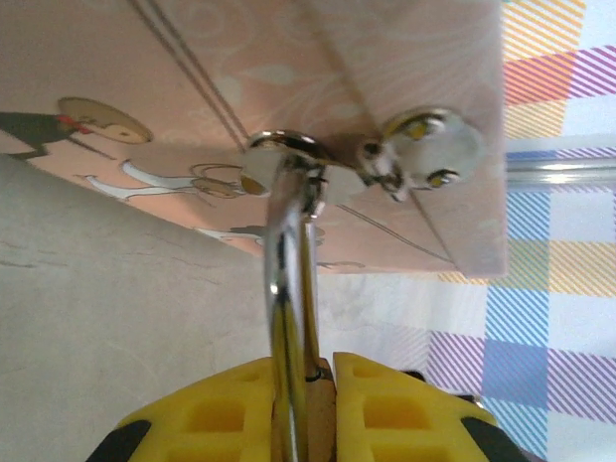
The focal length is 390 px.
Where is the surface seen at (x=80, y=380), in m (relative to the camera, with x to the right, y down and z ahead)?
(-0.064, 0.042, 0.108)

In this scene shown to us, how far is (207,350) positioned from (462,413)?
113mm

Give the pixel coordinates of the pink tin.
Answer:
[186,70]

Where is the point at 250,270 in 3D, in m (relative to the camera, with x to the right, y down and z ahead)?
(-0.026, 0.018, 0.178)

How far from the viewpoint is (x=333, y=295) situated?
26.5cm

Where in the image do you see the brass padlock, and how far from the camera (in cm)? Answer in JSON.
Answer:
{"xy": [323, 419], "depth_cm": 6.9}

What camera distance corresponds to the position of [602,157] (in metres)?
0.633

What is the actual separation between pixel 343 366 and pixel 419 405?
1.8 cm

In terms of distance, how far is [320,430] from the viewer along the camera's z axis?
67 mm

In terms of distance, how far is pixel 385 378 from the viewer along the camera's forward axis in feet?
0.253

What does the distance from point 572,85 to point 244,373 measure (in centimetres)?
60.7

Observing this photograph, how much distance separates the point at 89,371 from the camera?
110mm

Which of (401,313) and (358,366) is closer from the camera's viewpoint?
(358,366)

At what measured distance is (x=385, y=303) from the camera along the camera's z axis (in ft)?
1.236

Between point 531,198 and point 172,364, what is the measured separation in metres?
0.712

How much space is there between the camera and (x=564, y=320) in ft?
1.969

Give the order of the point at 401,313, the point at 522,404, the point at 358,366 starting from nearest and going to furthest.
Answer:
1. the point at 358,366
2. the point at 401,313
3. the point at 522,404

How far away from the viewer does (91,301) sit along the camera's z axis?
0.110m

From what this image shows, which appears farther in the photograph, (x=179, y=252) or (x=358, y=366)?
(x=179, y=252)
